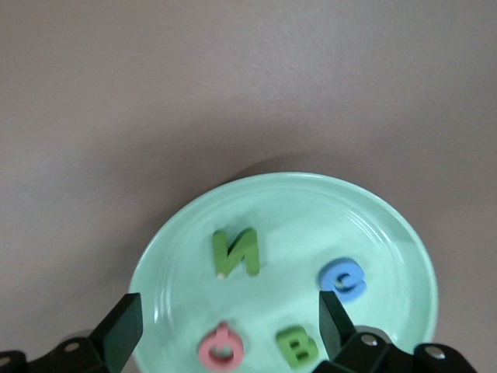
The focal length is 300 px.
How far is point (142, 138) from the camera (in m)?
0.189
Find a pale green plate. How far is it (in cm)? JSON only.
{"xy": [311, 221], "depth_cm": 20.0}
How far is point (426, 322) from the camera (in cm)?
19.7
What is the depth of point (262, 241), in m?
0.204
